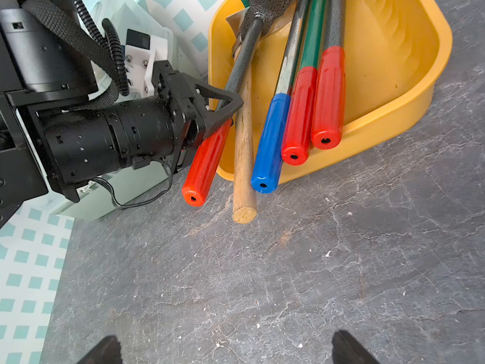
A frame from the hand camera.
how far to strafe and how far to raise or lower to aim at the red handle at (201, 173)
Approximately 23 millimetres to the left and 16 millimetres up.
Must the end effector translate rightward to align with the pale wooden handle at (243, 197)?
yes
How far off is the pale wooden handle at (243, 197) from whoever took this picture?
237 millimetres or so.
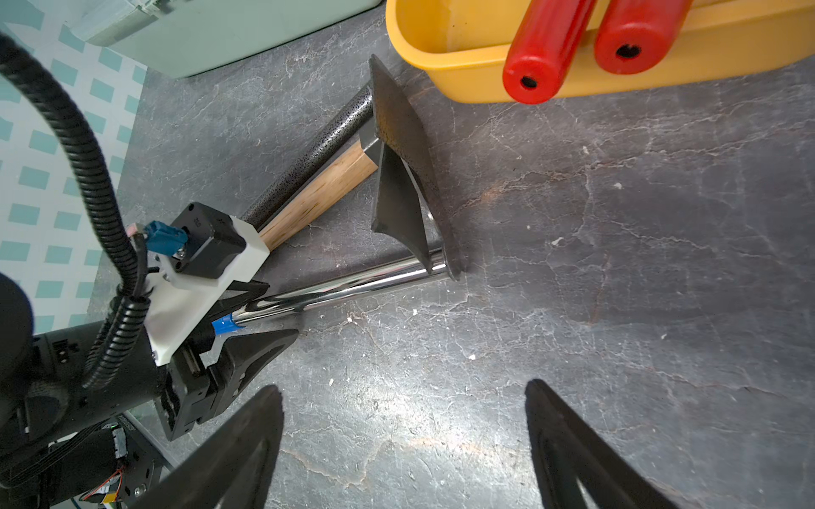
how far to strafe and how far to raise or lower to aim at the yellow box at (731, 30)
Approximately 142 millimetres to the right and 111 millimetres up.
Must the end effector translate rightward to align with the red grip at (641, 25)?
yes
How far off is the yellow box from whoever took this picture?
123 millimetres or so.
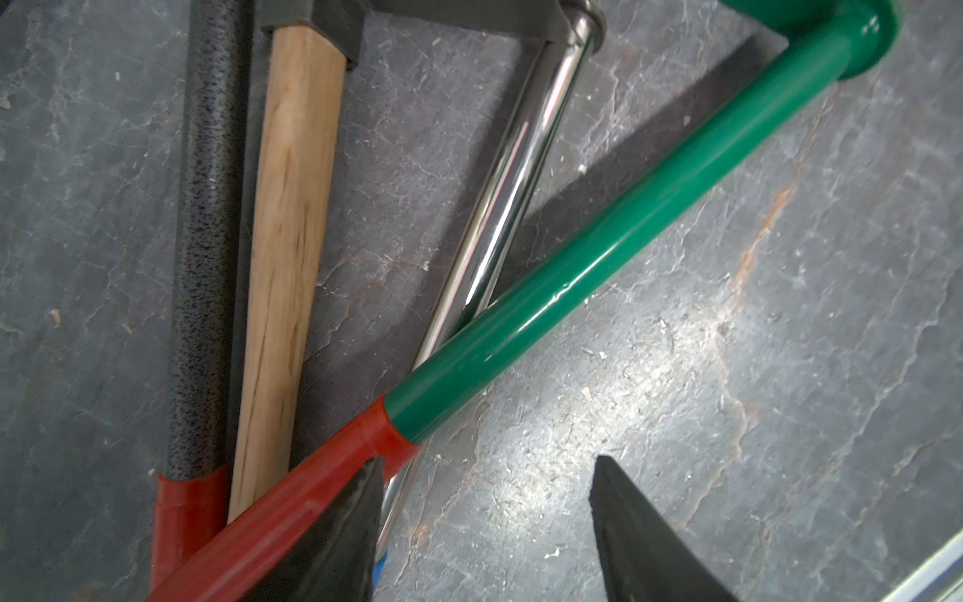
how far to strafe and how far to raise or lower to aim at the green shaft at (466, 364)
Approximately 7 millimetres to the left and 12 millimetres up.
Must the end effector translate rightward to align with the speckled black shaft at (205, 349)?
no
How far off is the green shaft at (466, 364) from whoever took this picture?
121 millimetres or so.
